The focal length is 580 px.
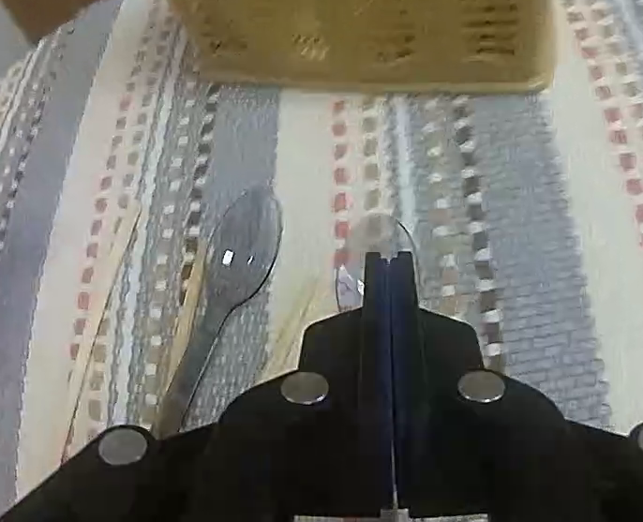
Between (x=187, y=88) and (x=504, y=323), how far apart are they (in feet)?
0.668

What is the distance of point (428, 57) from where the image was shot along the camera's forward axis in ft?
0.779

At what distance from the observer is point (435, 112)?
0.252 meters

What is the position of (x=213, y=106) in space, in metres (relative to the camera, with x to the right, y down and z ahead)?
(-0.057, -0.078, 0.287)

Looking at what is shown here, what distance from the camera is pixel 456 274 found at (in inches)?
8.65

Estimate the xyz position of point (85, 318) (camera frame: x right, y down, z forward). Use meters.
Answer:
(-0.110, 0.031, 0.254)

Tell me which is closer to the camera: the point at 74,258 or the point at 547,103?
the point at 547,103

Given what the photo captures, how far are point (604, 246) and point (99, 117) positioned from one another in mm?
269

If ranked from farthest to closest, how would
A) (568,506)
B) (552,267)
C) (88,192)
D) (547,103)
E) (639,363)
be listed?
(88,192), (547,103), (552,267), (639,363), (568,506)

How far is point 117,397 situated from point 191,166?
0.380 ft

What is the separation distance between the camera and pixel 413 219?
0.234 metres

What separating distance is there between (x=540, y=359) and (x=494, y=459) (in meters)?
0.137

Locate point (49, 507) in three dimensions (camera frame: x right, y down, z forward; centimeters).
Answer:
(-3.6, 3.4, 6.6)

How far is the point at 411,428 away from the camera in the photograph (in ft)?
0.269

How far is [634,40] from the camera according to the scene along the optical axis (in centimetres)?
23.9

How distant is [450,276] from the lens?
0.220 meters

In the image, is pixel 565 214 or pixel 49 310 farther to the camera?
pixel 49 310

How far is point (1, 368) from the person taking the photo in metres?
0.255

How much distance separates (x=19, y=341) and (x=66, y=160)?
0.105 m

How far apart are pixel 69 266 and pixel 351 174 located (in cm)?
14.7

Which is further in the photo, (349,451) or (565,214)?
(565,214)

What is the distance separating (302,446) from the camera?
7.9cm

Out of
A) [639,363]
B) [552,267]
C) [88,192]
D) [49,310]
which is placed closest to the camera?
[639,363]
